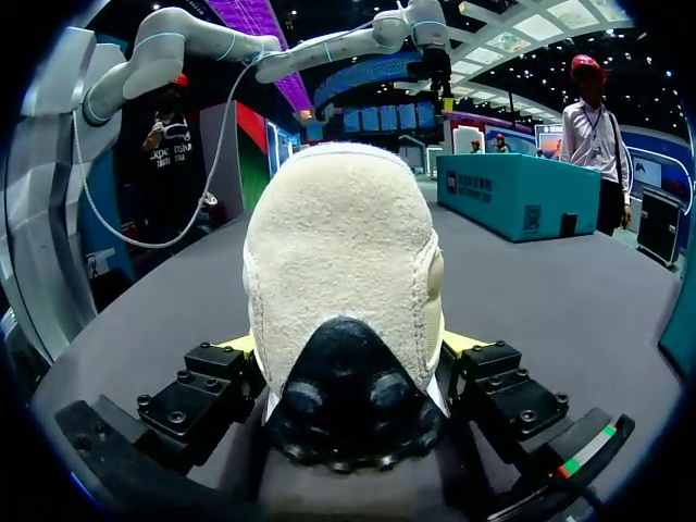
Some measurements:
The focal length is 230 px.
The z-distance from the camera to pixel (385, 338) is 6.5 cm.
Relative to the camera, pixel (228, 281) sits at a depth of 25.5 cm.
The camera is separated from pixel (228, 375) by 6.3 cm.
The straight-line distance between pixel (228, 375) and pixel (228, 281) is 22.2 cm.
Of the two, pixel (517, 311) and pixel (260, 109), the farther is pixel (260, 109).
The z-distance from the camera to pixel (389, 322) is 6.6 cm.
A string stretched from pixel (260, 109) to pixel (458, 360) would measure 638.6 cm.
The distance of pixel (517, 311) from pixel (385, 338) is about 16.4 cm.
